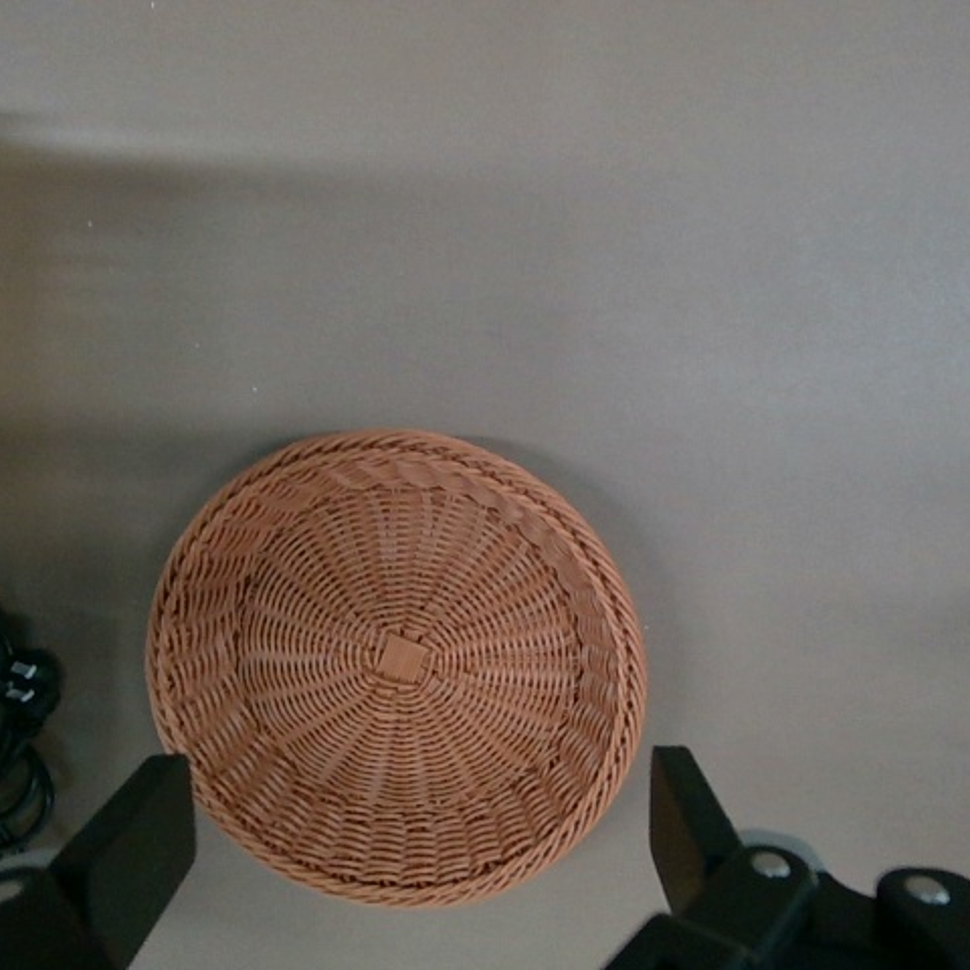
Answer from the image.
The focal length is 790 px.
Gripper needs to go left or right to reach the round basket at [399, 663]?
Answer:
left
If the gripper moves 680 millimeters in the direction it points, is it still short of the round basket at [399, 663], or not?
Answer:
nope
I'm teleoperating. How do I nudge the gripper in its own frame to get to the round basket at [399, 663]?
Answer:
left: 69 millimeters; down: 108 millimeters; forward: 317 millimeters
